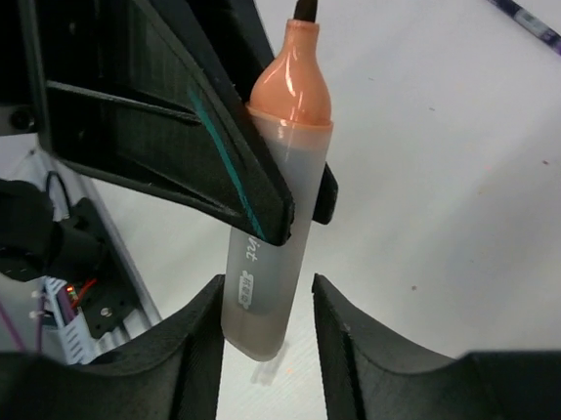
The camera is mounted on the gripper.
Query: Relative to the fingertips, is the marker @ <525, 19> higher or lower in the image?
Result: Higher
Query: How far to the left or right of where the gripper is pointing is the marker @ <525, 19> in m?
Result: Right by 0.220 m
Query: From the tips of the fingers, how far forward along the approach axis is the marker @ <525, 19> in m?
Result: 0.270 m
